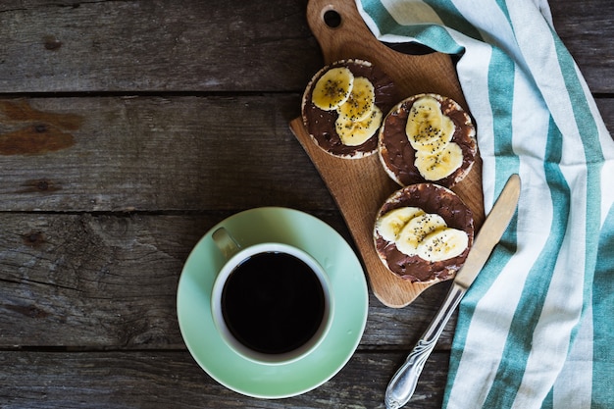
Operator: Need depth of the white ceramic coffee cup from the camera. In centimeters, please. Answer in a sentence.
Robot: The white ceramic coffee cup sits about 70 cm away.
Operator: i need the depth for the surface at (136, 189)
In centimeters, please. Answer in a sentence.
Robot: The surface at (136, 189) sits about 78 cm away.
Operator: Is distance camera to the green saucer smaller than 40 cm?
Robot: nope
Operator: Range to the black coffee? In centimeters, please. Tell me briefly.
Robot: 72 cm or so.
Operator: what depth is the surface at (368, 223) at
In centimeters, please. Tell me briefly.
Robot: Roughly 76 cm.
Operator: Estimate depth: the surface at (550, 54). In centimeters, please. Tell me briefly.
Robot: Depth: 75 cm.
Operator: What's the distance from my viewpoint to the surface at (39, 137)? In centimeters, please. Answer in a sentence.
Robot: I'd say 78 cm.
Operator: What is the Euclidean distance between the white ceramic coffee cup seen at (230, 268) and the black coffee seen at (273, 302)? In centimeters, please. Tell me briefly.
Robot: 5 cm
